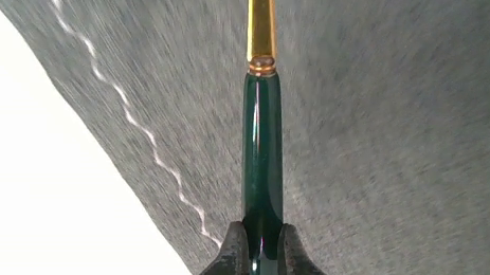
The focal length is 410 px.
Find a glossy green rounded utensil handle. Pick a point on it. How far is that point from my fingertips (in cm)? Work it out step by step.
Where the fingertips would meet: at (264, 231), depth: about 14.9 cm
Glossy green rounded utensil handle: at (262, 147), depth: about 13.3 cm
Ahead = object depth - fingertip depth = 13.3 - 14.9 = -1.6 cm
Right of the fingertips: about 0.0 cm
Down from the fingertips: about -2.9 cm
Straight-line distance = sqrt(ahead^2 + right^2 + down^2) = sqrt((-1.6)^2 + 0.0^2 + (-2.9)^2) = 3.3 cm
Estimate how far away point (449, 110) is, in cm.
18.6
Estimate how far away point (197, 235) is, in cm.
20.9
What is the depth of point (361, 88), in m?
0.18
